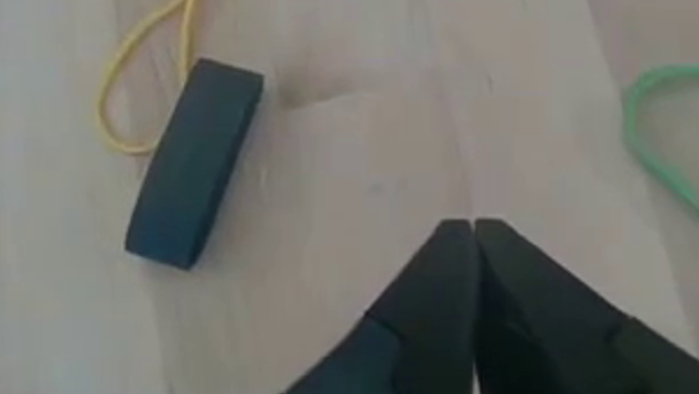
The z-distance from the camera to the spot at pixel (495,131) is 20.9 centimetres.
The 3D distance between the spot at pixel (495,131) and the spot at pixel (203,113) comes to 8.1 centimetres.
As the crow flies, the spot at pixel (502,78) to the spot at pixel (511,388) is 14.0 centimetres.
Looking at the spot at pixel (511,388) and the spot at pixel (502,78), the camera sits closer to the spot at pixel (511,388).
